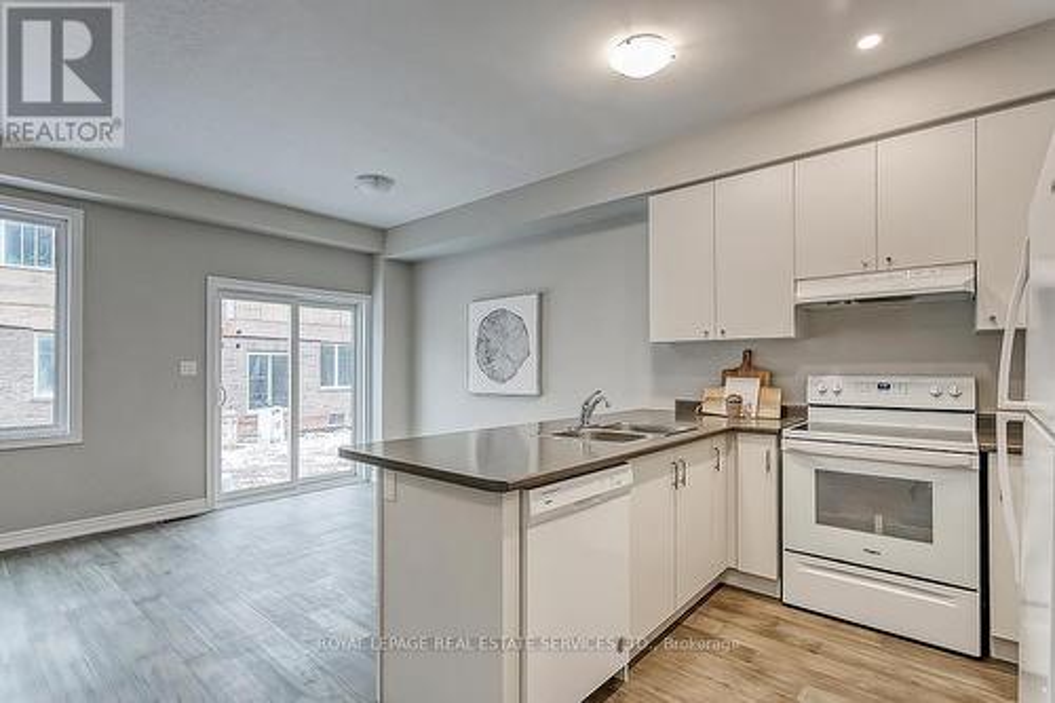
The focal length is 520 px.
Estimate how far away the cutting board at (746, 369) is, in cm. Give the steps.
Opposite edges: (721, 374), (773, 374)
Physical size ≈ 32.6 cm
Size in the image = 773 - 721 = 52 px
Depth = focal length · physical size / size in the image = 520 · 32.6 / 52 = 326.0 cm
